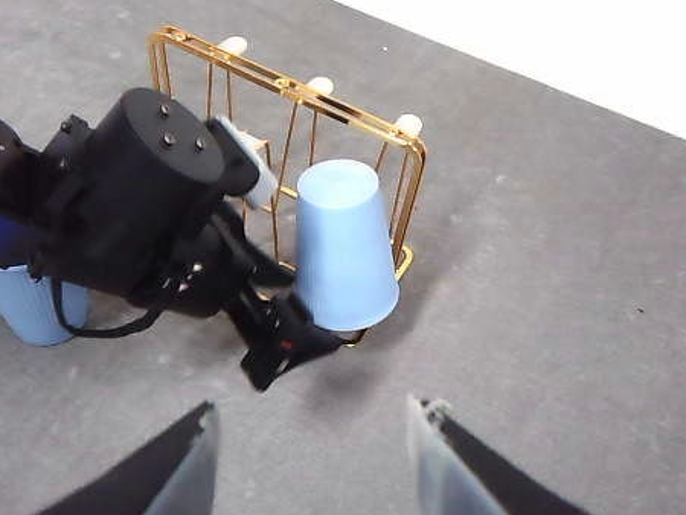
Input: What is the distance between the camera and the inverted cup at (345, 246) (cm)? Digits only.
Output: 44.7
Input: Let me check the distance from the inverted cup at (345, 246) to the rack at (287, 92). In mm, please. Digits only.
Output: 112
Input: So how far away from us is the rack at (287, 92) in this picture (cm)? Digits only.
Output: 46.5
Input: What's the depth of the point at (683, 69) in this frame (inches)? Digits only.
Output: 29.4
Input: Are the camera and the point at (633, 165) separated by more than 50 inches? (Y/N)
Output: N
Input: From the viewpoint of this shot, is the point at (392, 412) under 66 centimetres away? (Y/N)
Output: Y
